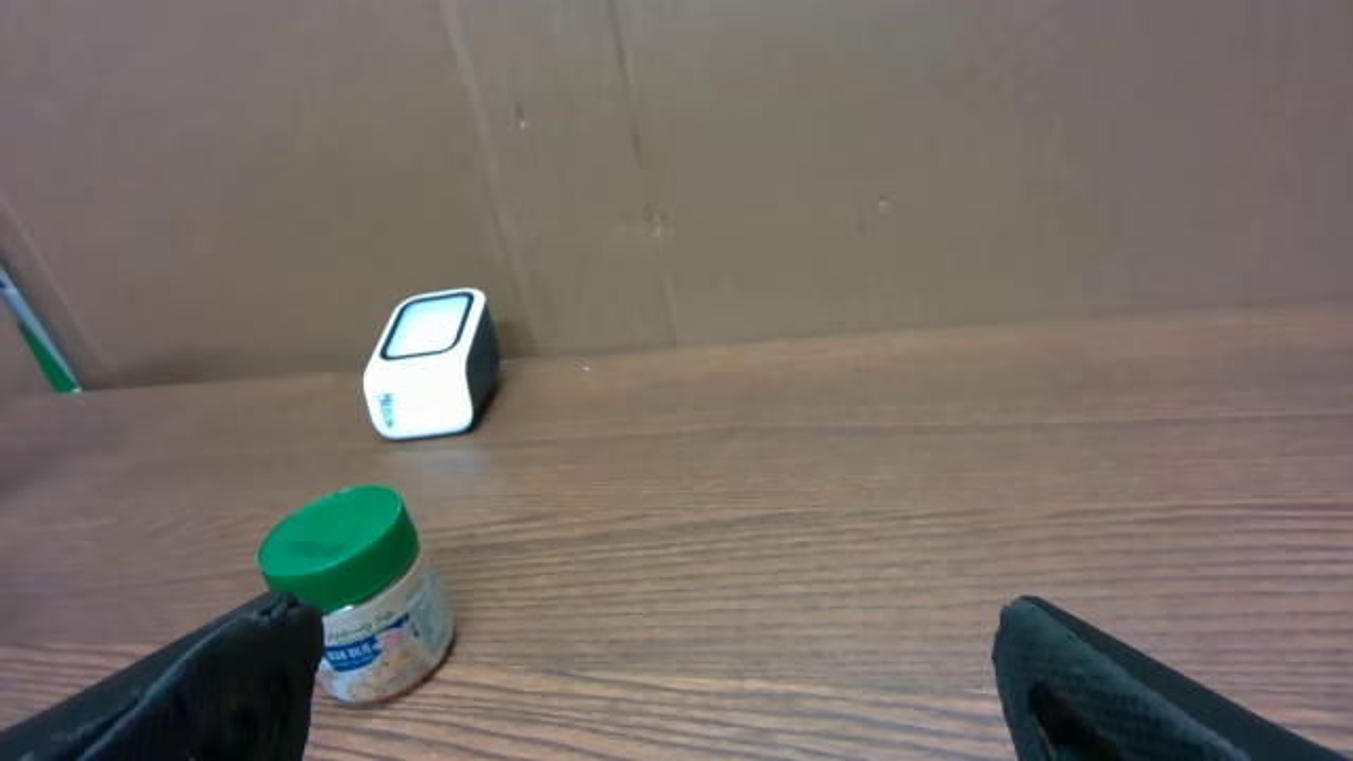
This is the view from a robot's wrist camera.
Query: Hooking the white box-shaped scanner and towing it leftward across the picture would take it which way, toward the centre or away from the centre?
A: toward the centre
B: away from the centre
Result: B
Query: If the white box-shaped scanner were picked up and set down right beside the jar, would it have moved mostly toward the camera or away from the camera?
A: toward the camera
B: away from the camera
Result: A
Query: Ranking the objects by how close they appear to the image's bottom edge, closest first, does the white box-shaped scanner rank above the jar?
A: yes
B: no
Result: B
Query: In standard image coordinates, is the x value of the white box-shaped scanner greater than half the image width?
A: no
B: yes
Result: A
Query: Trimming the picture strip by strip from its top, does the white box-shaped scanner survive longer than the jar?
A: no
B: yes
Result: A
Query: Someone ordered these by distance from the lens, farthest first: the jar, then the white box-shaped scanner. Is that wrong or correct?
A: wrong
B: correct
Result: A
